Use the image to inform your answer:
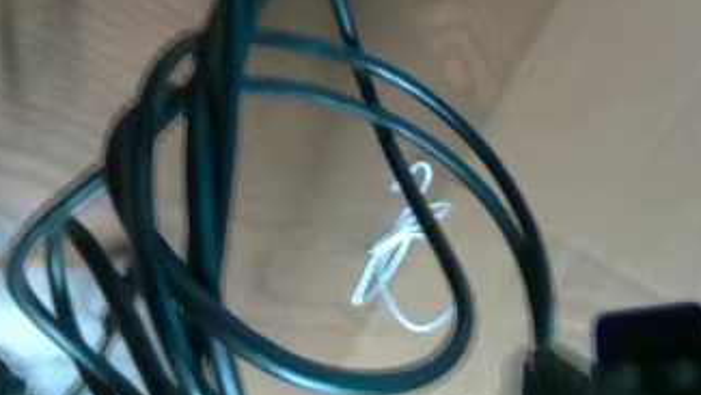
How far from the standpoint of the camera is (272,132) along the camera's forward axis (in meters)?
0.39

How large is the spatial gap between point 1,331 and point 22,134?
0.09 m

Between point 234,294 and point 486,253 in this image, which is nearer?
point 234,294

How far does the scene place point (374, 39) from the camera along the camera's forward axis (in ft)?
1.44

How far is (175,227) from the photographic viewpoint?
13.39 inches

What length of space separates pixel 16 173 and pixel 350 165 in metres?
0.32

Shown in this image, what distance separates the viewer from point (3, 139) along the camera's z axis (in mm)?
218

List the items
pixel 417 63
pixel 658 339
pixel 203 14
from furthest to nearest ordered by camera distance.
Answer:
pixel 417 63, pixel 203 14, pixel 658 339

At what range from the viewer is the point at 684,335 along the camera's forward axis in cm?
23.5

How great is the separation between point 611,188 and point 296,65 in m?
0.53

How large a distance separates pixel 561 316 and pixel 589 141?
19.4 centimetres

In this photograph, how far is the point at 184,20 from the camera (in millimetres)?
267

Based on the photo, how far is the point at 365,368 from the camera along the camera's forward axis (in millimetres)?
848

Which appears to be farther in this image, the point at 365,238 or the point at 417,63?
the point at 365,238

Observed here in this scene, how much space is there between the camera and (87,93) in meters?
0.24

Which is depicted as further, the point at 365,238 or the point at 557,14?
the point at 557,14

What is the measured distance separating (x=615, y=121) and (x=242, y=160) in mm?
556

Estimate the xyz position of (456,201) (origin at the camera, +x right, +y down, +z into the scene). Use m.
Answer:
(0.120, 0.003, 0.844)

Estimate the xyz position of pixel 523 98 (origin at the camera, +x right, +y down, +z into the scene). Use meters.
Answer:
(0.197, -0.116, 0.833)

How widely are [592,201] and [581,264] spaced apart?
6.9 cm

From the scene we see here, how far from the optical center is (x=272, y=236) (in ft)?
1.53

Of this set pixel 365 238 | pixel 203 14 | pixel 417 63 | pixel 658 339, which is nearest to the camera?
pixel 658 339

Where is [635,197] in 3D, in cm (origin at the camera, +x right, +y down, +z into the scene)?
(30.0, -0.2, 78.9)
